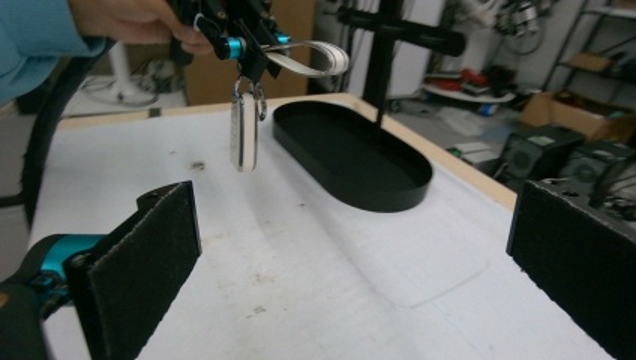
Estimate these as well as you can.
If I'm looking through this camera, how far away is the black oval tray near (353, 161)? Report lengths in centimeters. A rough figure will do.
Looks like 48 centimeters.
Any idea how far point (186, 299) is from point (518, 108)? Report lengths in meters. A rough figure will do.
Around 3.29 meters.
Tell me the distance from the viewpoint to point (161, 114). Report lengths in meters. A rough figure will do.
Its depth is about 0.58 meters.
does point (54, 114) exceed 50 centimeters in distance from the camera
No.
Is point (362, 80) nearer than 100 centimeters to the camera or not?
No.
